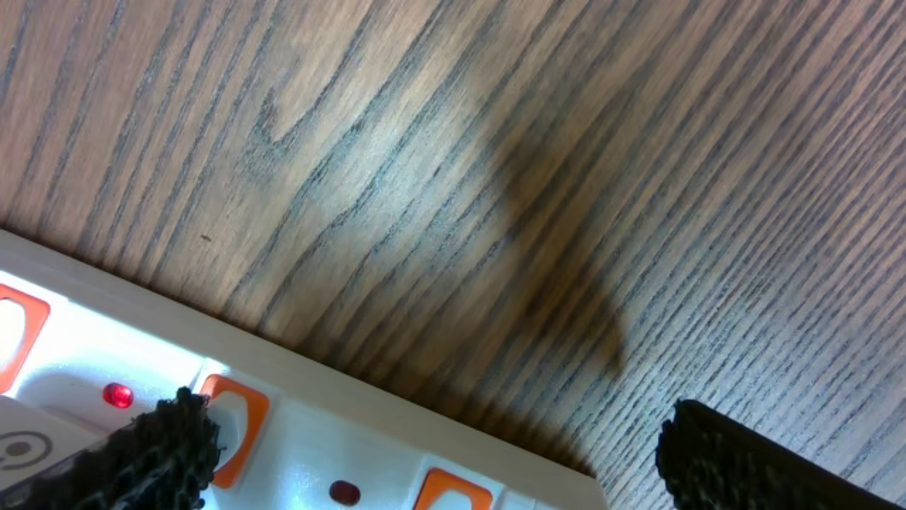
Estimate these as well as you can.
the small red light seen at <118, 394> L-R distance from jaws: left: 2.9 inches
